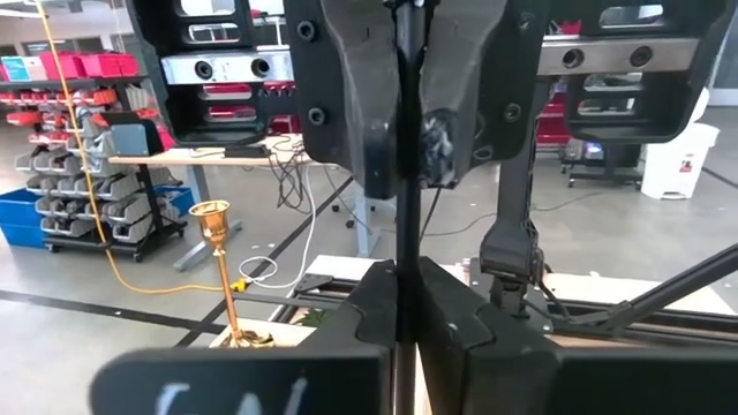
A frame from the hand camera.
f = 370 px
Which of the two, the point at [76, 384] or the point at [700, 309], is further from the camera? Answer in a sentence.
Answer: Checking the point at [76, 384] against the point at [700, 309], the farther from the camera turns out to be the point at [76, 384].
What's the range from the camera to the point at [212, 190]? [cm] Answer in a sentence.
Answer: The estimated depth of the point at [212, 190] from the camera is 395.1 cm.
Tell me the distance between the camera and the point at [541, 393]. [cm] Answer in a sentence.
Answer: Looking through the camera, the point at [541, 393] is about 3.9 cm away.
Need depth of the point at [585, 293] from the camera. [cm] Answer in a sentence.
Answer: The z-distance from the camera to the point at [585, 293] is 67.2 cm.
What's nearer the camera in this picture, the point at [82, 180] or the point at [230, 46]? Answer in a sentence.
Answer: Comparing how far the point at [82, 180] and the point at [230, 46] are from the camera, the nearer is the point at [230, 46].
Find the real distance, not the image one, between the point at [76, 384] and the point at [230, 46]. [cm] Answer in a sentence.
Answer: The straight-line distance between the point at [76, 384] and the point at [230, 46] is 217.1 cm.
